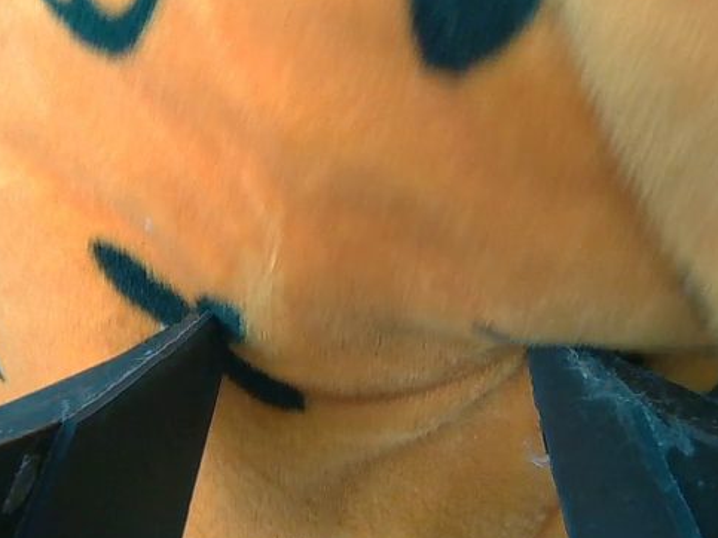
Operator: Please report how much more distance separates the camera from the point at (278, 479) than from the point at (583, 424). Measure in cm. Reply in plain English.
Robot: That's about 4.2 centimetres.
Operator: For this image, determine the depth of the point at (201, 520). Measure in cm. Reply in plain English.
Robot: Around 15.5 centimetres.
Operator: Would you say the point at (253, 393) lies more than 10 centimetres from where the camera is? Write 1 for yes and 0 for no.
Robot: 1
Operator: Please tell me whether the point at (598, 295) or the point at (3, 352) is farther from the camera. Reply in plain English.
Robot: That's the point at (3, 352).
